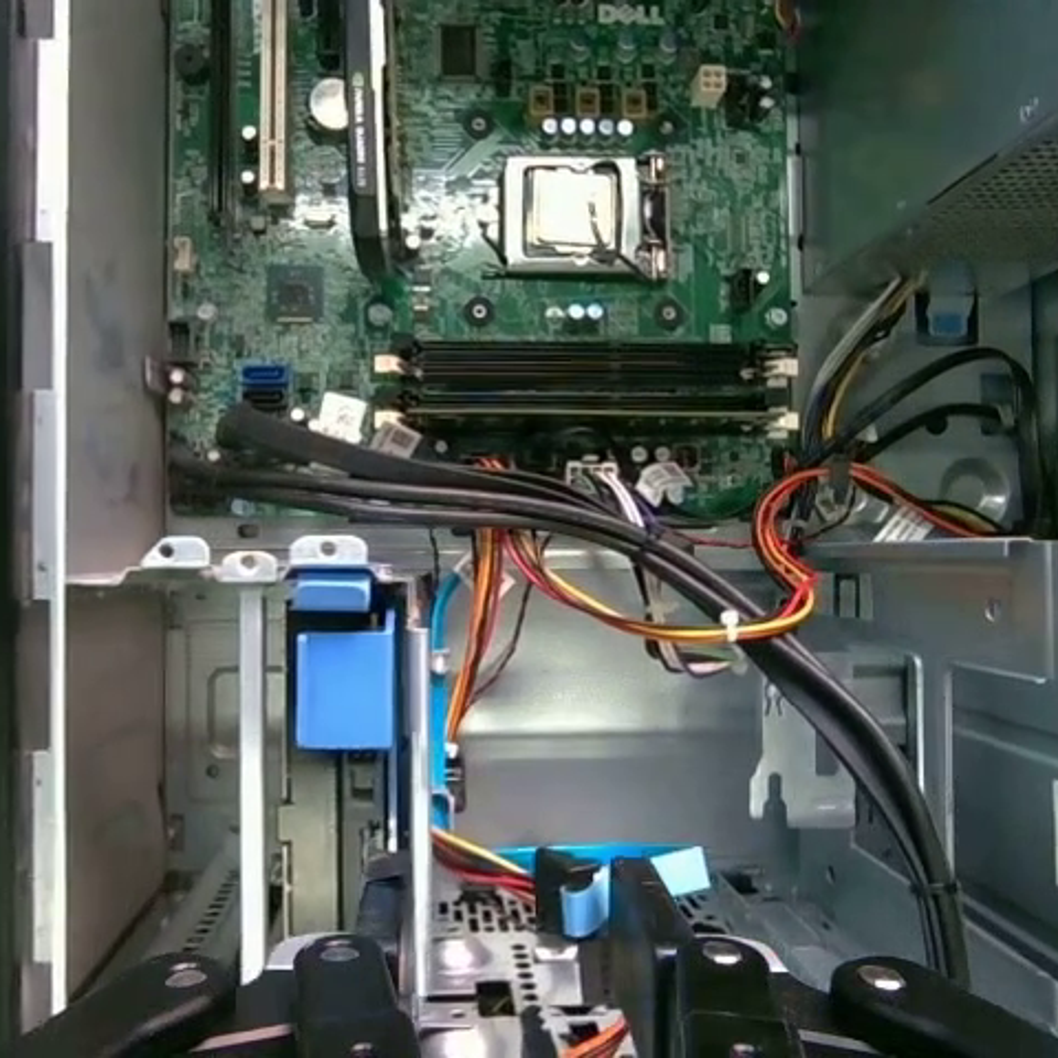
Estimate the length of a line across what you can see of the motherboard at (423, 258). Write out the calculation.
Physical span ≈ 24.2 cm
Edges: (170, 258), (787, 258)
Span in the image = 787 − 170 = 617 px
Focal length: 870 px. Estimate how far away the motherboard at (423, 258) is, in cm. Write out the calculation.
Distance from the camera = focal length × physical span ÷ span in the image = 870 × 24.2 ÷ 617 = 34.1 cm
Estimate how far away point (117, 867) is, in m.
0.27
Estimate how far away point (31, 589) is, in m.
0.18
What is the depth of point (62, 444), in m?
0.18
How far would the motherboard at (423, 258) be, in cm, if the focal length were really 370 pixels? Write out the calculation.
Distance from the camera = focal length × physical span ÷ span in the image = 370 × 24.2 ÷ 617 = 14.5 cm
